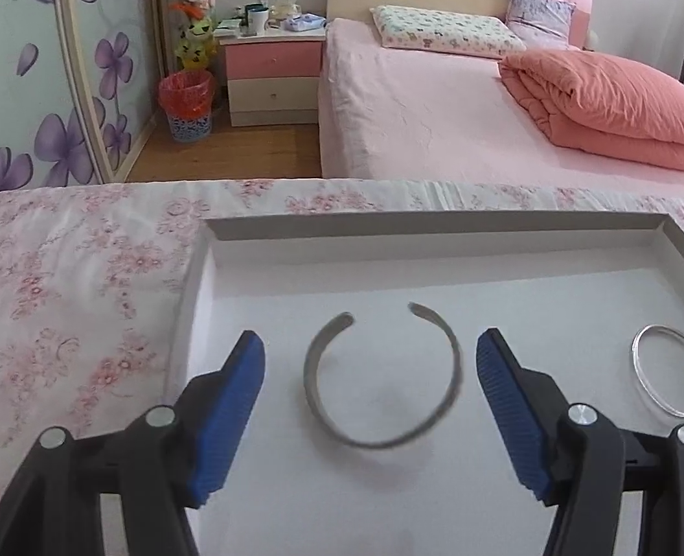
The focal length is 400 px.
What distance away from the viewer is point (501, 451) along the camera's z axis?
156 mm

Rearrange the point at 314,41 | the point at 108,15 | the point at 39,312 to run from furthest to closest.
the point at 314,41
the point at 108,15
the point at 39,312

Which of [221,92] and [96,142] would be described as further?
[221,92]

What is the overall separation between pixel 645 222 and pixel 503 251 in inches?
5.10

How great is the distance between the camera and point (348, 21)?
1.658 metres

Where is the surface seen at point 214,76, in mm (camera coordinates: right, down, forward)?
(-644, -969, 1704)

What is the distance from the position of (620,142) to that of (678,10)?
85.13 inches

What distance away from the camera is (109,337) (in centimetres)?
18.8

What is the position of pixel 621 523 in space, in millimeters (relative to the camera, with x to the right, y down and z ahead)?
(125, 120, 125)

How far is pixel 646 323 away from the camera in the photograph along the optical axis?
202 millimetres

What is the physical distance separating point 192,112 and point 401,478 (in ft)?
5.915

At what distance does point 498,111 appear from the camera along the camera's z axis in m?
1.097

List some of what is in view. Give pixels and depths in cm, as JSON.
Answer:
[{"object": "white tray", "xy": [502, 264], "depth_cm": 22.9}, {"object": "open cuff", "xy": [383, 380], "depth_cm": 18.1}]

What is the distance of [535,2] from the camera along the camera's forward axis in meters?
1.487

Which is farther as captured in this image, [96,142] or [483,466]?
[96,142]

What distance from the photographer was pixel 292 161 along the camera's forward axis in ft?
5.316

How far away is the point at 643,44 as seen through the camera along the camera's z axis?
5.790 ft

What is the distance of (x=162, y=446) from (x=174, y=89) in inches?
75.16
